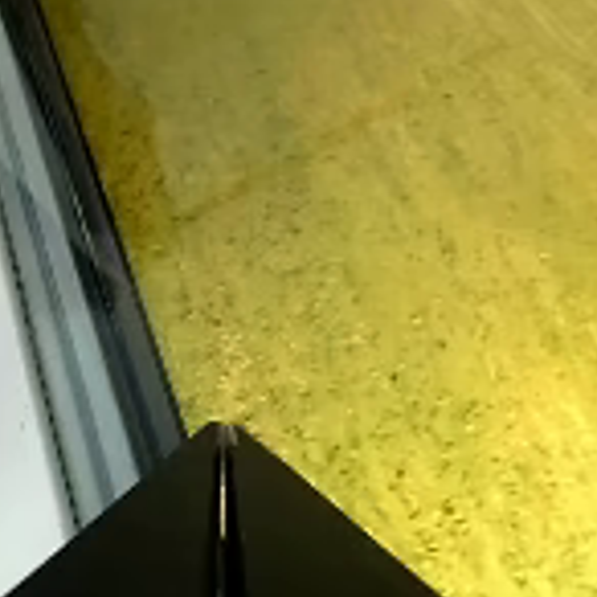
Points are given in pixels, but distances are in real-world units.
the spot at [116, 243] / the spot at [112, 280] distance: 1.1 in.
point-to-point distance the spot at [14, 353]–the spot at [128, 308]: 3.0 in.
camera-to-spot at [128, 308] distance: 21.6 in.
